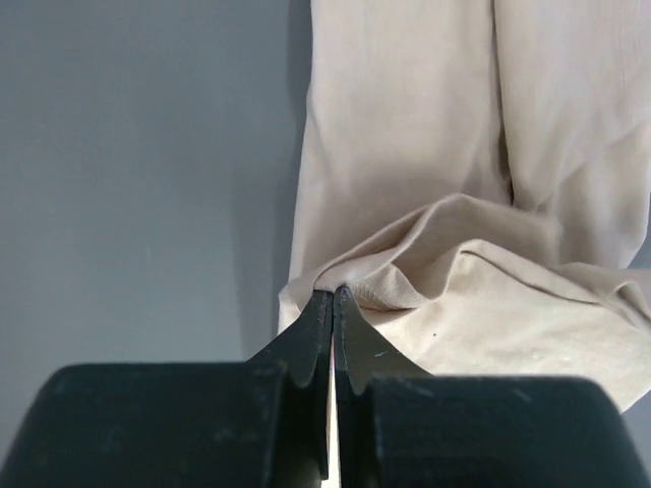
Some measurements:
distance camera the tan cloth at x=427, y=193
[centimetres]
19.3 cm

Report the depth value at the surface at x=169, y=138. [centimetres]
16.8 cm

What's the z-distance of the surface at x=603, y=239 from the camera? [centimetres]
21.8 cm

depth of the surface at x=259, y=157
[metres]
0.179 m

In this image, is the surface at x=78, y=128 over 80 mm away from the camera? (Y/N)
Y

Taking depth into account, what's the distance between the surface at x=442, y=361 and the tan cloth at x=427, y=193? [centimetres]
8.7 cm

